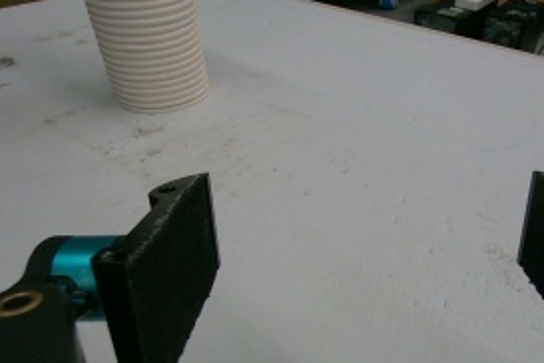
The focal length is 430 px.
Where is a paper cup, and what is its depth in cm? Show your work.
Location: (142, 18)
Edge pixels: (101, 51), (196, 35)
Span in the image = √((196 − 101)² + (51 − 35)²) = 96 px
Real span ≈ 6.6 cm
Depth = focal length × real span ÷ span in the image = 430 × 6.6 ÷ 96 = 29.6 cm
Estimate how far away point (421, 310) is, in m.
0.19
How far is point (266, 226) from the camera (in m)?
0.23
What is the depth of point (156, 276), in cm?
8.0
